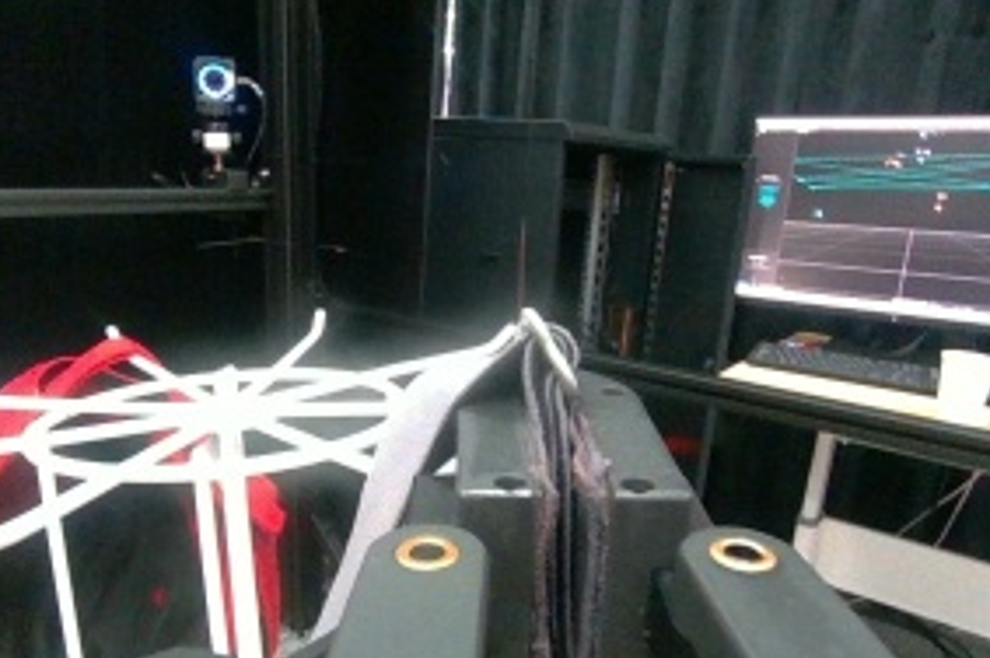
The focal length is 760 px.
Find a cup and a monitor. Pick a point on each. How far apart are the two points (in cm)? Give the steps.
Cup: at (967, 369), depth ≈ 108.9 cm
Monitor: at (953, 218), depth ≈ 130.1 cm
Gap in the image plane ≈ 29.3 cm
Depth gap = 130.1 - 108.9 = 21.2 cm
Straight-line distance = √(gap in the image plane² + depth gap²) = √(29.3² + 21.2²) = 36.2 cm
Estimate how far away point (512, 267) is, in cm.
158.8
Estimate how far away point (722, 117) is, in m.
1.849
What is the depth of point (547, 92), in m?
2.091
